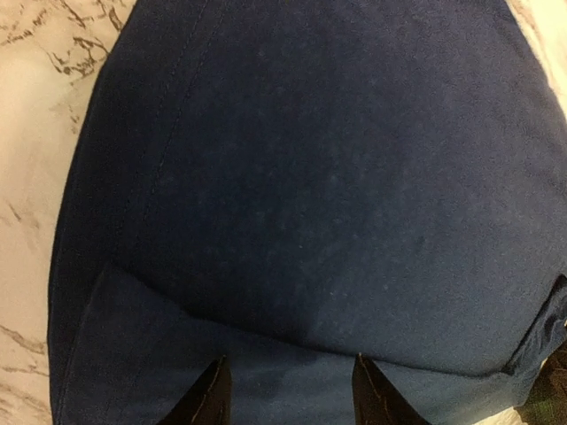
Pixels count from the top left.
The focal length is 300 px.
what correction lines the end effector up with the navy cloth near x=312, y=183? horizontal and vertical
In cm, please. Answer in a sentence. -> Move the gripper 0.7 centimeters to the right and 5.5 centimeters up.
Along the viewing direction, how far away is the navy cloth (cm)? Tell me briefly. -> Roughly 10.4 centimeters.
